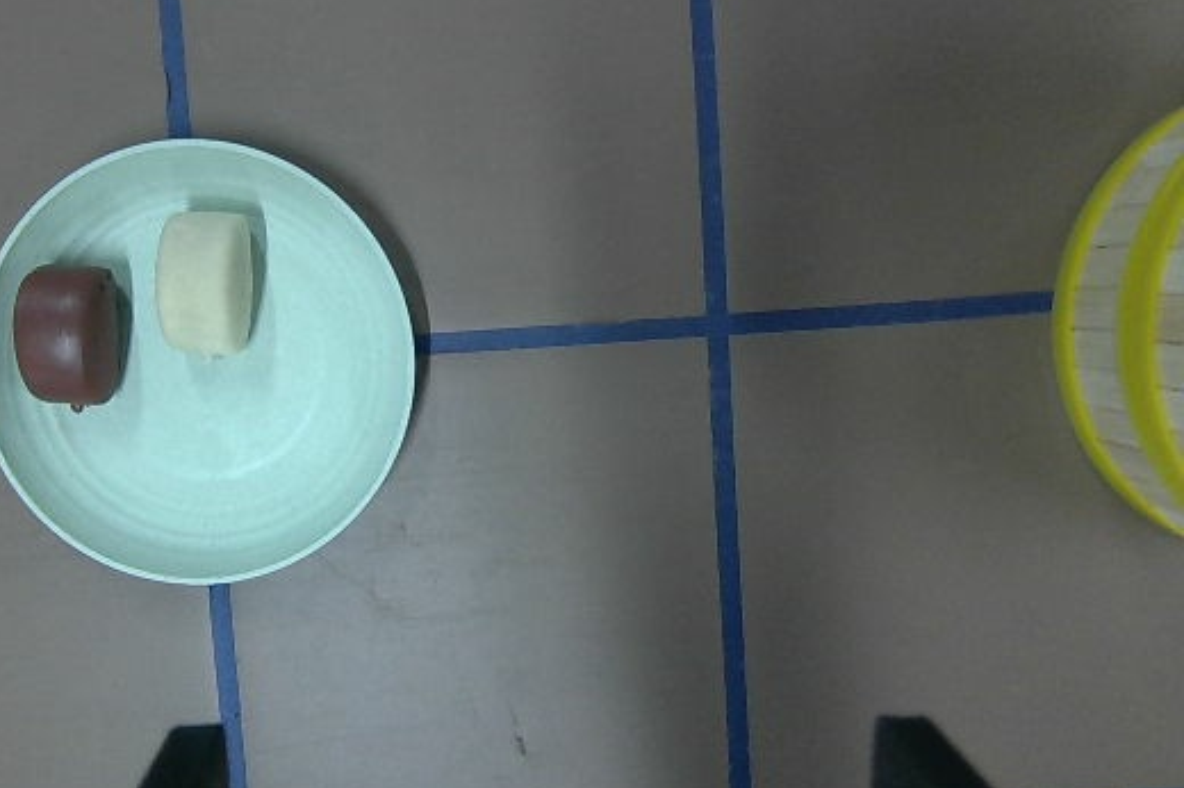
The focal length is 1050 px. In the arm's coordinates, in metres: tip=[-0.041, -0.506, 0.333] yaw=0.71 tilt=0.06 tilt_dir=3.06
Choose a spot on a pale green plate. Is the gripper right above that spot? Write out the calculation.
Pale green plate: pixel (219, 468)
Where the gripper would land: (520, 446)
Gap right in the image ≈ -0.143 m
Gap up in the image ≈ -0.009 m
Image right, in the arm's axes = (cos(yaw), sin(yaw)) = (cos(0.71), sin(0.71)) = (0.758, 0.652)
Image up, in the arm's axes = (-sin(yaw), cos(yaw)) = (-0.652, 0.758)
Move = gap right * image right + gap up * image up = -0.143 * (0.758, 0.652) + (-0.009) * (-0.652, 0.758) = (-0.103, -0.100) m
Goal = tip + move = (-0.041, -0.506) + (-0.103, -0.100) = (-0.144, -0.606) m
Length of the move = sqrt((-0.103)^2 + (-0.100)^2) = 0.144 m
Lined up (within 0.02 m)? 0.144 >= 0.02, so no
